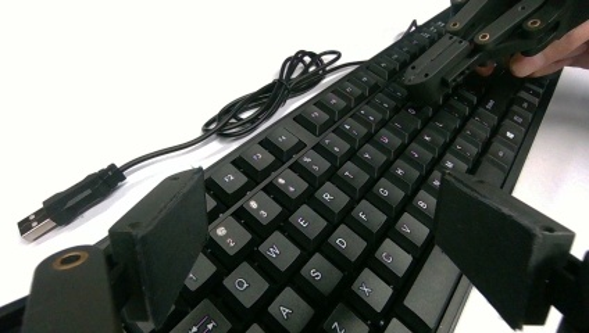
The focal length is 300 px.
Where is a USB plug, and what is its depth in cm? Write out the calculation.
Position in the image: (72, 201)
Opposite edges: (64, 191), (78, 215)
Span in the image = √((78 − 64)² + (215 − 191)²) = 28 px
Physical span ≈ 1.3 cm
Depth = focal length × physical span / span in the image = 300 × 1.3 / 28 = 13.9 cm
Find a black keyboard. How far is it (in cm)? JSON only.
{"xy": [321, 260], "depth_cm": 12.5}
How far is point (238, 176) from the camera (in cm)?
14.3
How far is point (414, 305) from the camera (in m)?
0.120
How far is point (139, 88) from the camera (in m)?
0.205
